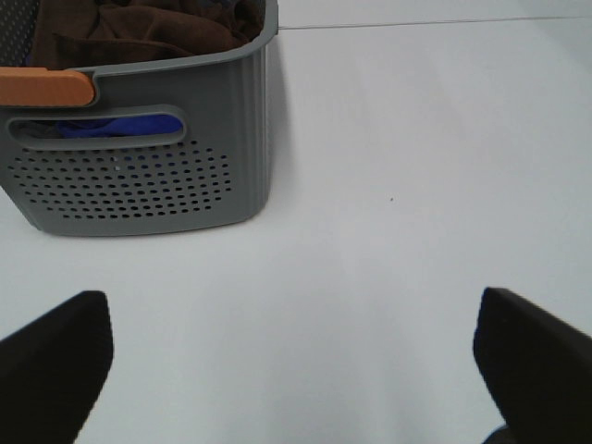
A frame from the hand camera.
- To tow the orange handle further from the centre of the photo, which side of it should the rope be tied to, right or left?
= left
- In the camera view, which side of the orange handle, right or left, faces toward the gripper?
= right
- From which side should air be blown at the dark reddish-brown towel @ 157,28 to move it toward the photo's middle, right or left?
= left
